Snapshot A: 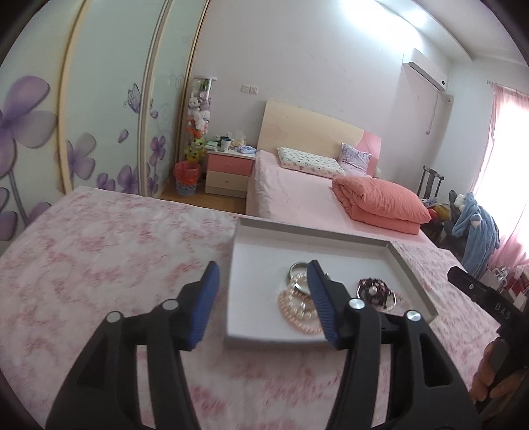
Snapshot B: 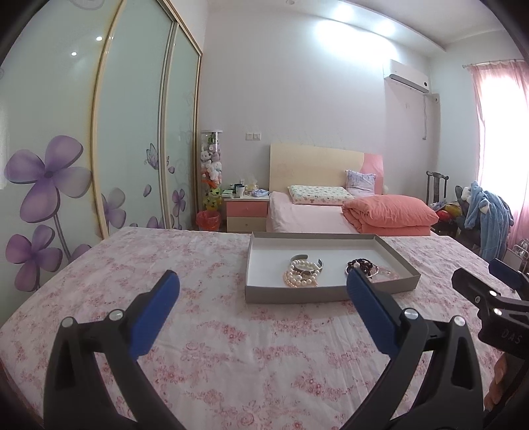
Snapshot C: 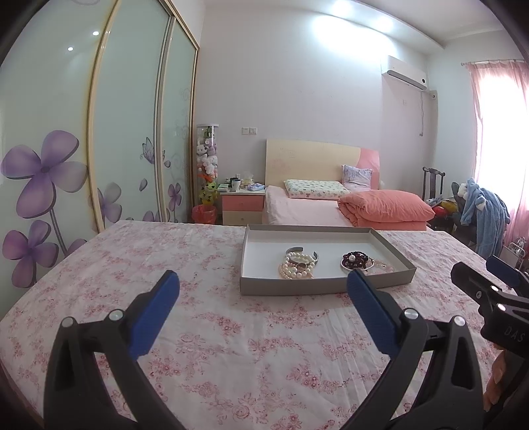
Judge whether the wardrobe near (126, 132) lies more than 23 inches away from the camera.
Yes.
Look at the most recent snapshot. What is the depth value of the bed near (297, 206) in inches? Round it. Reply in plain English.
From the lens, the bed near (297, 206) is about 68 inches away.
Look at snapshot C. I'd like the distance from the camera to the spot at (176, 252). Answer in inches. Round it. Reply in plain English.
Seen from the camera, the spot at (176, 252) lies at a depth of 16 inches.
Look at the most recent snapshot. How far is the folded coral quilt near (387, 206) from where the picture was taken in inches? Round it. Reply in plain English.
The photo places the folded coral quilt near (387, 206) at a depth of 49 inches.
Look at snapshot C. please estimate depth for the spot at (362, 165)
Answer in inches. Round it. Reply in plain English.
The spot at (362, 165) has a depth from the camera of 91 inches.
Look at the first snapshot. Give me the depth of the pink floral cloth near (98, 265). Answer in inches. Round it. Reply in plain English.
The distance from the camera to the pink floral cloth near (98, 265) is 8 inches.
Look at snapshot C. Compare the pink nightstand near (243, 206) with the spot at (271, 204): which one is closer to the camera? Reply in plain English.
Between the pink nightstand near (243, 206) and the spot at (271, 204), the one closer to the camera is the spot at (271, 204).
